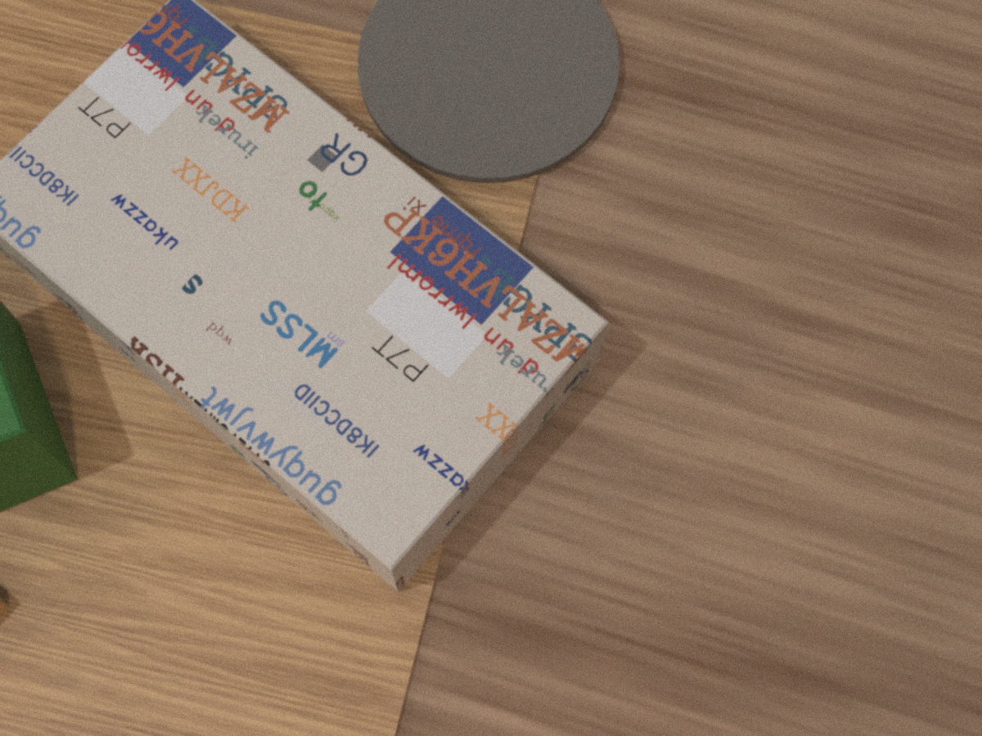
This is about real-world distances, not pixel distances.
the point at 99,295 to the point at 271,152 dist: 69 millimeters.
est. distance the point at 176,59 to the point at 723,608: 244 millimeters.
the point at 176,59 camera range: 467 millimeters.
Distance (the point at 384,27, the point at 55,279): 147 millimeters.
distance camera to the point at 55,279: 443 millimeters.
